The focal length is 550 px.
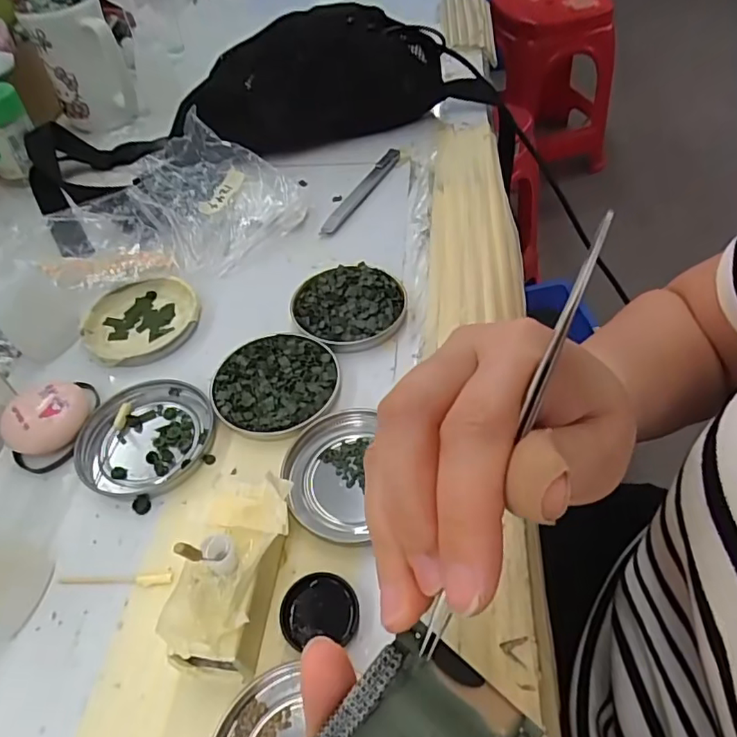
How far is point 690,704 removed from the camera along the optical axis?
26.5 cm

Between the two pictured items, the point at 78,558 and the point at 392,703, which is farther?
the point at 78,558

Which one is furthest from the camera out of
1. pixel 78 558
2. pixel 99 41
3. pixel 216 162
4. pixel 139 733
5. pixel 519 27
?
pixel 519 27

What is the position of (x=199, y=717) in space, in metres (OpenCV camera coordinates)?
(-0.073, 0.150, 0.239)

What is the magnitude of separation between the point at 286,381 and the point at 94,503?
127 millimetres

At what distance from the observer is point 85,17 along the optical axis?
532 millimetres

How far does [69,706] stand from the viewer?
9.66 inches

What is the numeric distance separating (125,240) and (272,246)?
118 mm

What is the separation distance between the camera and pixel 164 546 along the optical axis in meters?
0.289

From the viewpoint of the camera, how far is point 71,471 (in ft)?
1.049

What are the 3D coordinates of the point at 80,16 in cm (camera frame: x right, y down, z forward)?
(-27.7, -33.8, 53.2)

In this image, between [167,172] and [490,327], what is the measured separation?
39.1 centimetres

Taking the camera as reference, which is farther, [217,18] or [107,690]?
[217,18]

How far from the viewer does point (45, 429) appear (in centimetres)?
32.2

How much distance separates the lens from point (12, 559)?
0.835ft

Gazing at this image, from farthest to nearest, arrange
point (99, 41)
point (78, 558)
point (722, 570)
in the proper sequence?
1. point (99, 41)
2. point (78, 558)
3. point (722, 570)

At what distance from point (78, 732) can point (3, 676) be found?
1.91 inches

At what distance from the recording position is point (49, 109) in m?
0.604

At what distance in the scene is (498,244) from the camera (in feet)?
1.401

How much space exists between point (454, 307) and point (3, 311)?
295mm

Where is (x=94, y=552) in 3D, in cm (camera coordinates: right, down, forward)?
(-14.5, 9.7, 29.3)

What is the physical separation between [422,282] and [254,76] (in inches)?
10.11
